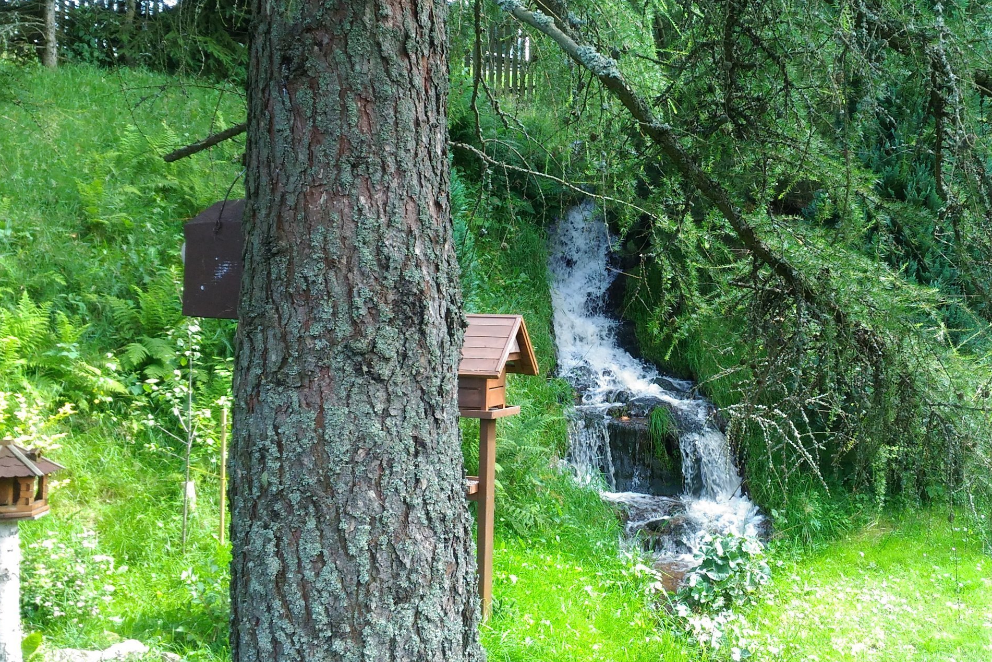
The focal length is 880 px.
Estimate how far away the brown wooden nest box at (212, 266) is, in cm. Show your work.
Edge pixels: (216, 202), (214, 318)
Actual size: about 33.7 cm
Size in the image = sqrt((216 - 214)^2 + (318 - 202)^2) = 116 px
Depth = focal length * actual size / size in the image = 880 * 33.7 / 116 = 255.7 cm
